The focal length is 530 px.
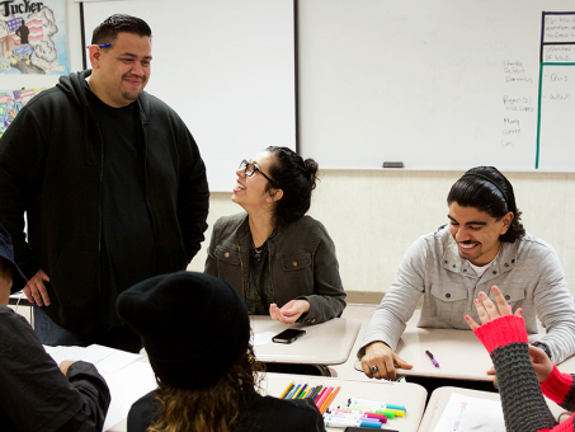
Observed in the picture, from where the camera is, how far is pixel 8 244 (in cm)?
132

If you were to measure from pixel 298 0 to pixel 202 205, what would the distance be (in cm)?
218

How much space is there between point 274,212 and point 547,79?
2480mm

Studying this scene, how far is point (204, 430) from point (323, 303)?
3.74 feet

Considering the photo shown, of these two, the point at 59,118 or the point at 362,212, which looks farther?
the point at 362,212

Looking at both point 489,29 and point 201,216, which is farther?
point 489,29

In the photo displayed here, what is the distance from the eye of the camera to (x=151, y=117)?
219 cm

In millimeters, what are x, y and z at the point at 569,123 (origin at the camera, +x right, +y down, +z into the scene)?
(1976, -645, 3658)

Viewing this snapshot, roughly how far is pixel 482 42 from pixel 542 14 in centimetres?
42

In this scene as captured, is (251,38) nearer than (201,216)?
No

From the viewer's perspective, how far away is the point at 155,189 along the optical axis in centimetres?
216

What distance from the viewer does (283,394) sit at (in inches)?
58.3

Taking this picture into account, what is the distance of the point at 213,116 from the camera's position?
13.7ft

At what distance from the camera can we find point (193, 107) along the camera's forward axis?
4.20 meters

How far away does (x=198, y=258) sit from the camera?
4.47 m

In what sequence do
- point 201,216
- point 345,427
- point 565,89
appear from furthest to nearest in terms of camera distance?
point 565,89 > point 201,216 > point 345,427

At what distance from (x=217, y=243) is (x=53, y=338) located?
2.48 feet

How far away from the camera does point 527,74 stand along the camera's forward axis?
12.0 feet

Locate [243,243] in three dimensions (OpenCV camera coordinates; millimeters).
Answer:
(-186, 115, 2246)

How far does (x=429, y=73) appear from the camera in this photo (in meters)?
3.78

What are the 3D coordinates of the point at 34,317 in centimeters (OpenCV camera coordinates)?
(-104, 42, 224)

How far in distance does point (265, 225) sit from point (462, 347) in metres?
0.94

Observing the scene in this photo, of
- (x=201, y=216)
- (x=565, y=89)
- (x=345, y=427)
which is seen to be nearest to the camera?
(x=345, y=427)
